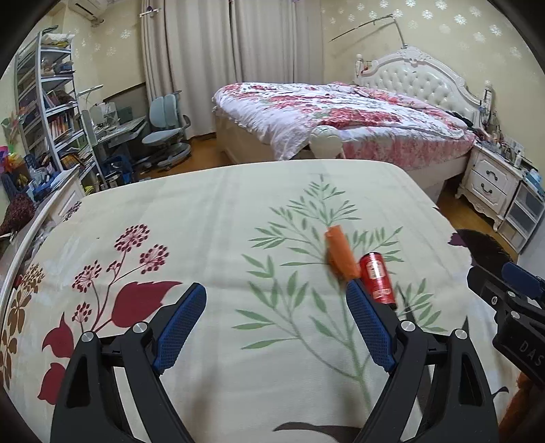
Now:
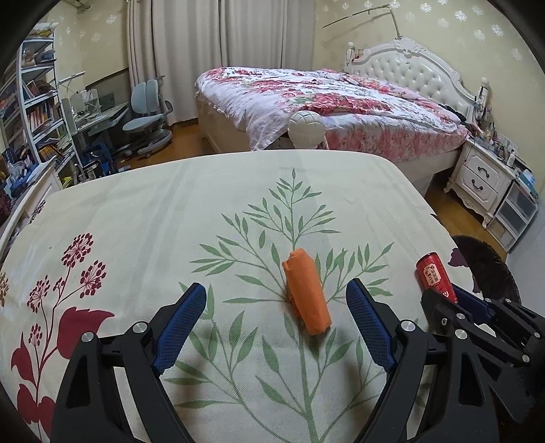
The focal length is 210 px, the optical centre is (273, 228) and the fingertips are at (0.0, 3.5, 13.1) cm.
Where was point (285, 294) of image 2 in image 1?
[326, 259]
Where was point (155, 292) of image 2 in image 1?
[220, 263]
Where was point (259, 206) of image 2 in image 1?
[298, 201]
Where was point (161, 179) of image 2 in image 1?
[207, 182]
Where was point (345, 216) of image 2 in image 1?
[364, 208]
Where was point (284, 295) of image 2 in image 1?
[325, 260]
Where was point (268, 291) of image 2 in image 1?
[313, 257]
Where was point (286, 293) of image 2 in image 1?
[326, 258]
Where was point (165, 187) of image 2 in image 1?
[213, 188]
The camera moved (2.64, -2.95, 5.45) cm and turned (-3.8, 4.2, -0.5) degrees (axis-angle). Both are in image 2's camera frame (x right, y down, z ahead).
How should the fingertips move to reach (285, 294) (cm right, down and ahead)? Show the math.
Same point in image 1: (326, 259)
Lens distortion: small
Corrected for the turn = (326, 259) rotated by (3.8, -4.2, 0.5) degrees = (309, 245)
Shift in y = 245 - 294 = -49 px
Pixels from centre = 245 - 228 = 17 px
Depth = (focal length × move down - pixels from centre × move ahead) / shift = (210 × (-2.95) - 17 × 5.45) / (-49) = (-619.5 - 92.65) / (-49) = -712.15 / (-49) = 14.5 cm
Right of the camera = (x - centre x) × depth / focal length = (285 - 273) × 14.5 / 210 = 0.8 cm
Down from the camera = (y - centre y) × depth / focal length = (294 - 228) × 14.5 / 210 = 4.6 cm
Offset = (right, down, depth) - fingertips = (0.8, 4.6, 14.5) - (0.0, 3.5, 13.1) = (0.8, 1.1, 1.4) cm
Would closing now pinch that exact spot? maybe
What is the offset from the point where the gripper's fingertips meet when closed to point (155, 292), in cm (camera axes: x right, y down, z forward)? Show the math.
Same point in image 1: (220, 263)
Lens distortion: too large to triangulate
Depth ≈ 13.8 cm
Right of the camera ≈ -9.2 cm
Down from the camera ≈ 4.9 cm
Offset = (right, down, depth) - fingertips = (-9.2, 4.9, 13.8) - (0.0, 3.5, 13.1) = (-9.2, 1.4, 0.7) cm
Would closing now pinch that exact spot? no
